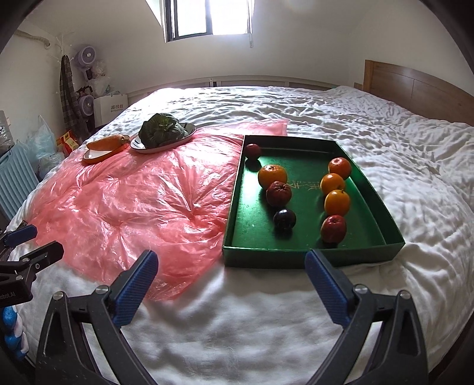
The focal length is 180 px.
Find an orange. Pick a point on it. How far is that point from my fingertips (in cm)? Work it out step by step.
Where the fingertips would meet: pixel (233, 248), depth ≈ 12.9 cm
Orange: pixel (270, 173), depth ≈ 25.6 cm
Ahead = object depth - fingertip depth = 25.6 - 12.9 = 12.7 cm
Right of the fingertips ≈ 5.5 cm
Down from the fingertips ≈ -7.3 cm
Distance = √(ahead² + right² + down²) = √(12.7² + 5.5² + (-7.3)²) = 15.6 cm
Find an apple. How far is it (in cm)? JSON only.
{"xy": [334, 227], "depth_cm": 17.8}
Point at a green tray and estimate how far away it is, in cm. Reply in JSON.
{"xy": [372, 240], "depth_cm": 18.5}
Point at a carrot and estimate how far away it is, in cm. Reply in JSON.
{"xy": [112, 142], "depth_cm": 44.4}
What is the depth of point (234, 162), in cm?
33.9
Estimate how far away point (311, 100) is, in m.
0.841
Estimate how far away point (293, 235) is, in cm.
20.9
